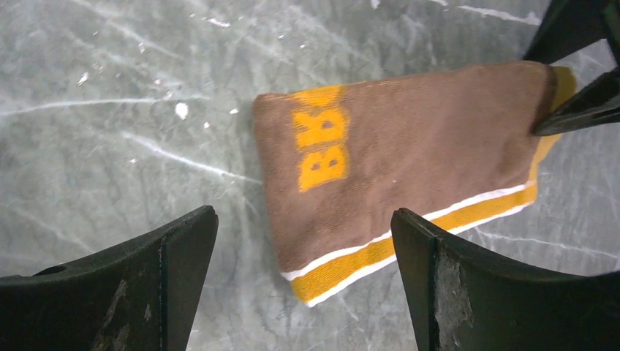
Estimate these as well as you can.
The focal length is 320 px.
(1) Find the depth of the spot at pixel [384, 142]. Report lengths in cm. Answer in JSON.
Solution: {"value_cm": 21}
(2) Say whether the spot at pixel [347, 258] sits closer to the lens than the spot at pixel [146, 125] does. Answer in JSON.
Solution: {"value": false}
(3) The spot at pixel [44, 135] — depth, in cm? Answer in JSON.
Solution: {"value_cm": 15}
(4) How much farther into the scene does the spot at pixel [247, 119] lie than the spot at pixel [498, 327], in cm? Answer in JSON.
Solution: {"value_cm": 13}
